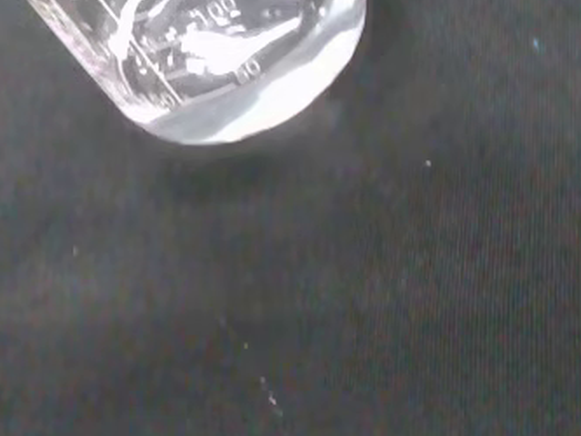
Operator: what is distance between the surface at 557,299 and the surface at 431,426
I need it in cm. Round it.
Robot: around 3 cm
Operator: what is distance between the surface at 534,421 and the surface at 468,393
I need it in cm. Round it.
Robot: around 1 cm
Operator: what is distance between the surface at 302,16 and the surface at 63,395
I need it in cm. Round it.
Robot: around 9 cm
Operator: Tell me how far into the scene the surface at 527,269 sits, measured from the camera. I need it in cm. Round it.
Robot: around 19 cm
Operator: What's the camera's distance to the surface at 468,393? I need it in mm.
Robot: around 181 mm
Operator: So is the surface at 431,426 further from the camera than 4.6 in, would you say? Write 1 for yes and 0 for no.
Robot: 1
